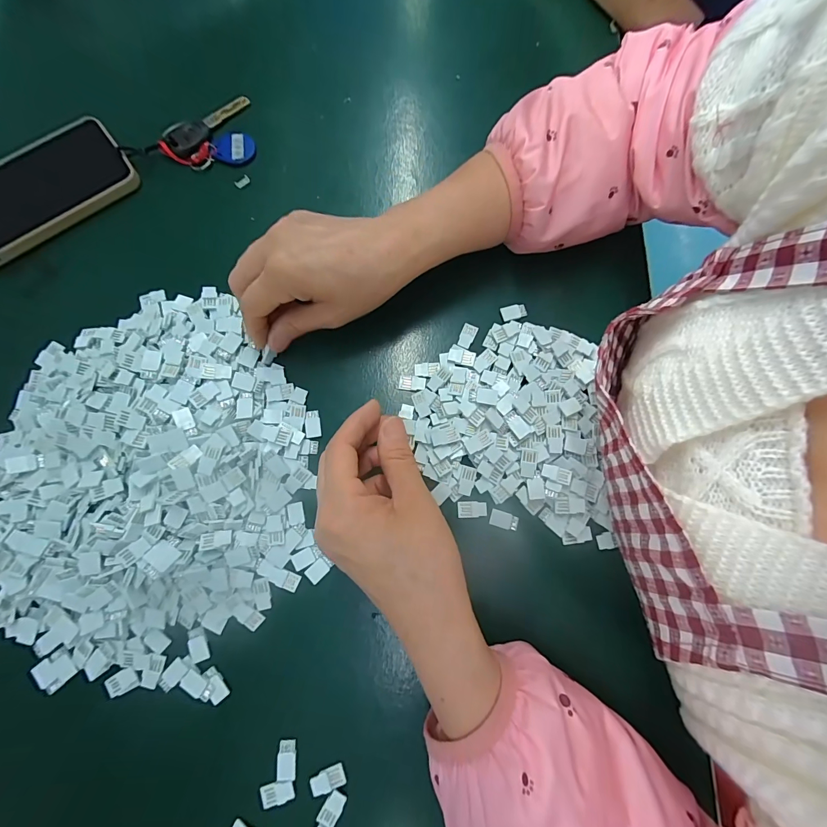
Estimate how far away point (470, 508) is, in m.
0.270
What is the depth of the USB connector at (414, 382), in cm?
28.9
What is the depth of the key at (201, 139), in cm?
33.1
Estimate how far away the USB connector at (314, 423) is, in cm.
28.4
